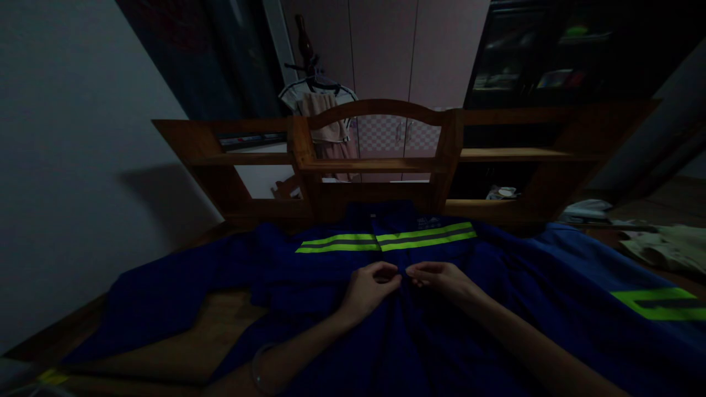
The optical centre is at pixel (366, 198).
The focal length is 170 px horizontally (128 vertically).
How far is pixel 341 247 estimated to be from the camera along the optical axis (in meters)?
0.41

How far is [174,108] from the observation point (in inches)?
21.18

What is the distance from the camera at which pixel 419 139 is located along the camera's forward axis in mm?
1474

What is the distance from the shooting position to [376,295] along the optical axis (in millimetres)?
269

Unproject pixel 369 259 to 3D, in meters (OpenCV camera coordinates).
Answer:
(0.006, 0.182, 0.388)

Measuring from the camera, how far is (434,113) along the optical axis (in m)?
0.41

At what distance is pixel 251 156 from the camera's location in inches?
19.47

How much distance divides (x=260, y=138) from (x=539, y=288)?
1.41m

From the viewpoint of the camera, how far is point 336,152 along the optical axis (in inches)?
53.76

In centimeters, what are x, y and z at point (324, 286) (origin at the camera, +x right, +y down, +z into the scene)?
(-7.6, 20.8, 30.8)

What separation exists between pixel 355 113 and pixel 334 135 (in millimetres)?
895

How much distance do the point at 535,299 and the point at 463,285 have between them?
0.441ft

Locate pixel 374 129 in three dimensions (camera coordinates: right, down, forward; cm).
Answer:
(6.6, -78.4, 144.9)

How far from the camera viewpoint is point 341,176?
4.754 ft

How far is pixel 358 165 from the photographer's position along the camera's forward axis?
428 mm

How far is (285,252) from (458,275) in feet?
1.23

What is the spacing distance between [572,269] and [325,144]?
140.8 cm
